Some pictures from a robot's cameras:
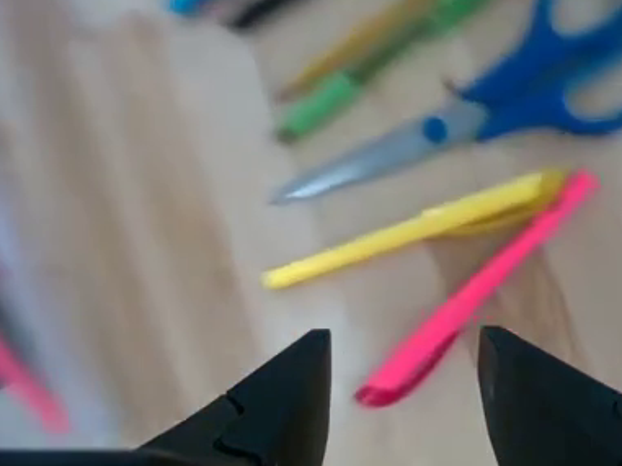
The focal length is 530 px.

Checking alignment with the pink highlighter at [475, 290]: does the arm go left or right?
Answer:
right
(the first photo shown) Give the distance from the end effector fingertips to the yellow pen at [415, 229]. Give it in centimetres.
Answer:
12.6 cm
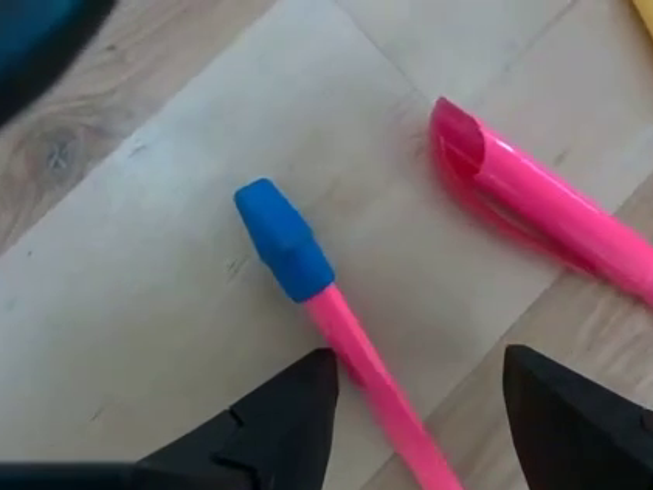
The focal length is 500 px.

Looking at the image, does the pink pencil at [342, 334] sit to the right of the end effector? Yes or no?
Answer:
no
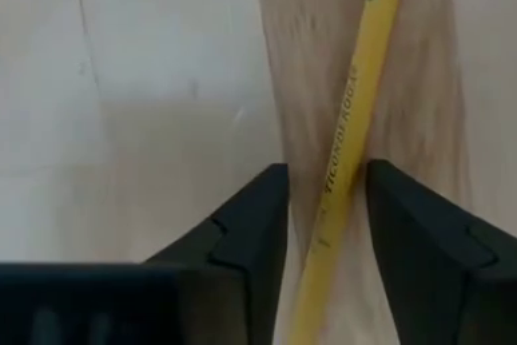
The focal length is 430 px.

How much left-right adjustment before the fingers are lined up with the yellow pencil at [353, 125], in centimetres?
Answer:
right: 0.5 cm
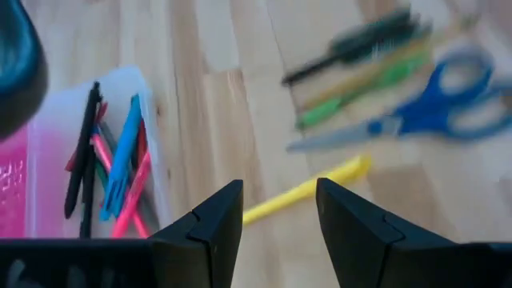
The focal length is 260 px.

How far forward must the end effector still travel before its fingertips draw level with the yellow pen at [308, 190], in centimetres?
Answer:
10.1 cm
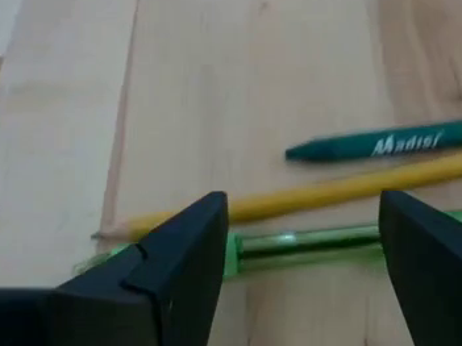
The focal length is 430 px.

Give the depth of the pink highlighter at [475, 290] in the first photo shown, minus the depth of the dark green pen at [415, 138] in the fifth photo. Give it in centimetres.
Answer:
8.6 cm
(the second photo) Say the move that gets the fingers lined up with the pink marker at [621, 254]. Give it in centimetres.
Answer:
right: 4.6 cm, up: 2.3 cm
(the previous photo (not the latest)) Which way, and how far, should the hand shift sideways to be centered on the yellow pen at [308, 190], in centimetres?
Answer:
right: 3.3 cm
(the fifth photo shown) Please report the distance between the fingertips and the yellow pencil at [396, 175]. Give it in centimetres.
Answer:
4.2 cm
